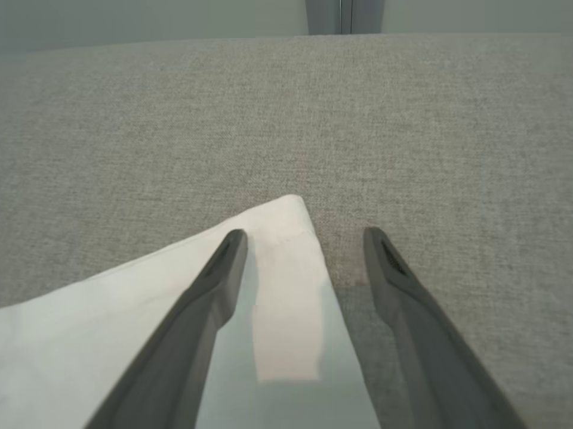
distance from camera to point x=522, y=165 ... 0.124 m
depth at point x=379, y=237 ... 0.098 m
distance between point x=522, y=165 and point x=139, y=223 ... 0.171 m
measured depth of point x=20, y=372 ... 0.113 m
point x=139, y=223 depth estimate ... 0.134 m
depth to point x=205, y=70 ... 0.176 m
